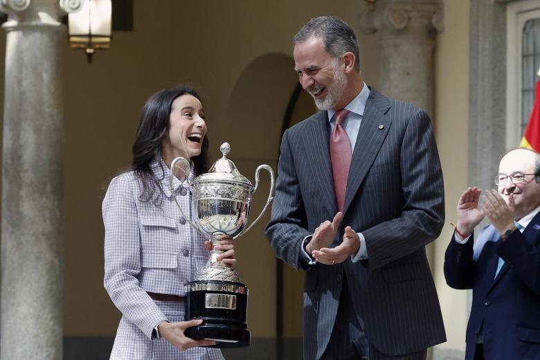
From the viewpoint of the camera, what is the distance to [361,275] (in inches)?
290

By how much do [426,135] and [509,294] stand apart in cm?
193

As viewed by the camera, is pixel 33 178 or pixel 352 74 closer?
pixel 352 74

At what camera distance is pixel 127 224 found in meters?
7.60

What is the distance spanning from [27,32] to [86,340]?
7917 mm

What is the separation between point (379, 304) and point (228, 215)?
73 cm

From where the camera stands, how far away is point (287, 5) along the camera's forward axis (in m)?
20.2

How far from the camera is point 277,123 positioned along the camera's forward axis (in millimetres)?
22433

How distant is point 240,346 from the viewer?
7.72 metres

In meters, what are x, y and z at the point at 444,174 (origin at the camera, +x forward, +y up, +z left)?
(15.79, 0.04, -1.29)

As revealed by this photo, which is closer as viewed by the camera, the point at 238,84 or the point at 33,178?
the point at 33,178

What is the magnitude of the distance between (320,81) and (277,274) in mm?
15269

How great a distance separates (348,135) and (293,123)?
1475 cm

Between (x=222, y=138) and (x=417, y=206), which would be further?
(x=222, y=138)

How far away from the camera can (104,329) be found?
23207 mm

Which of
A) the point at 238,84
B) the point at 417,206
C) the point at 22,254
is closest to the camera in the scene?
the point at 417,206

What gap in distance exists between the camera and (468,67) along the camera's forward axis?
618 inches

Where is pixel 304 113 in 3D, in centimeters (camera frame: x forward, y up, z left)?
(2253, 70, -37)

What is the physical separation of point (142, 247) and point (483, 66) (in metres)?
7.96

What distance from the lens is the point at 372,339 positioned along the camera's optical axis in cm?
729

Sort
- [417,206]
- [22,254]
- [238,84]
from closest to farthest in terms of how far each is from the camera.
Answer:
[417,206]
[22,254]
[238,84]

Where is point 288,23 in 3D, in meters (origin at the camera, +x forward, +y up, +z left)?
(20.12, 1.47, -0.17)

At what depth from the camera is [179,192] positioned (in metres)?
7.95
